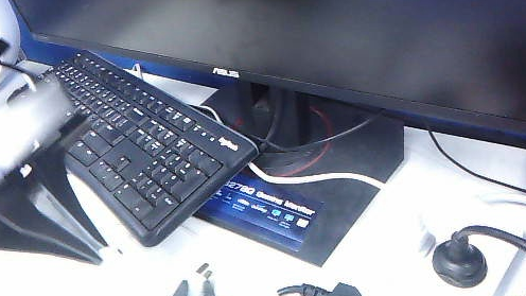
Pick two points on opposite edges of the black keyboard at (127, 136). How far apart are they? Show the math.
True span ≈ 14.4 cm
Edge pixels: (83, 180), (170, 95)
Apparent span = √((170 - 83)² + (180 - 95)²) = 122 px
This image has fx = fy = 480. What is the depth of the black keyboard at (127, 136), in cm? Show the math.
Depth = focal length × true span / apparent span = 480 × 14.4 / 122 = 56.7 cm
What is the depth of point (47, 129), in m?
0.293
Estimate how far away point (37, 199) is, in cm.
33.4
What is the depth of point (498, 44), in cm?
28.8
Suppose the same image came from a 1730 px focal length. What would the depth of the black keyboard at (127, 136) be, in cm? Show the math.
Depth = focal length × true span / apparent span = 1730 × 14.4 / 122 = 204.2 cm
